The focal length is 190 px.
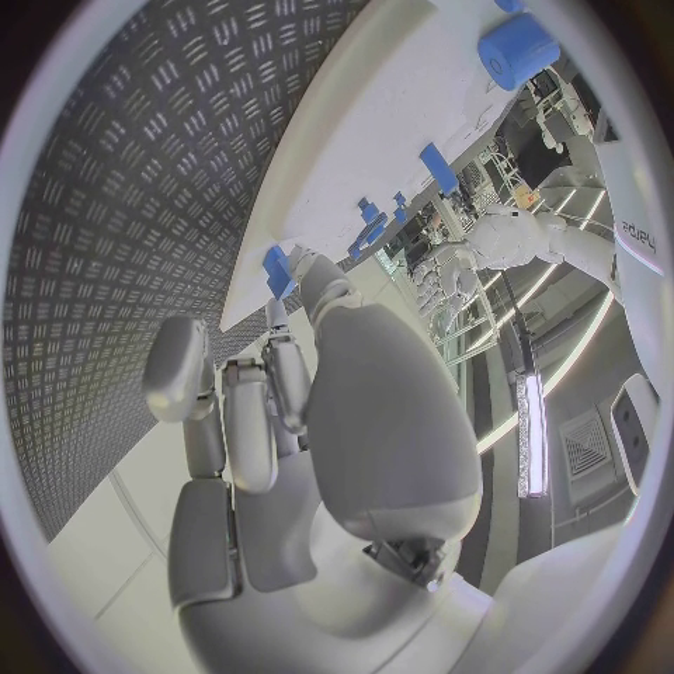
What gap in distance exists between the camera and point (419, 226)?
1.697 metres

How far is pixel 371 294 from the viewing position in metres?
1.328

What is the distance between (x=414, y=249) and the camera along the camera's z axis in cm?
178.3

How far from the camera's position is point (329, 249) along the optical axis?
7.97 inches

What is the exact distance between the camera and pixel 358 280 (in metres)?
1.292

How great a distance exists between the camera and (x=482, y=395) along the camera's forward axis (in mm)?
2346

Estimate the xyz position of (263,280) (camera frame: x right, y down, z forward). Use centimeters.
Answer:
(-5.4, -3.7, 14.5)

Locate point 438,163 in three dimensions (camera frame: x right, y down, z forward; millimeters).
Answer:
(80, -103, 105)

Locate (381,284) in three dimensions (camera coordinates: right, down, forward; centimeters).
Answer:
(36.6, -30.7, 133.7)

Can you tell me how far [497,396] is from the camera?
207.2 centimetres

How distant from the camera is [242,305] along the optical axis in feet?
0.505

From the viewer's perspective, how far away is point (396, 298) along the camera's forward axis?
4.379ft
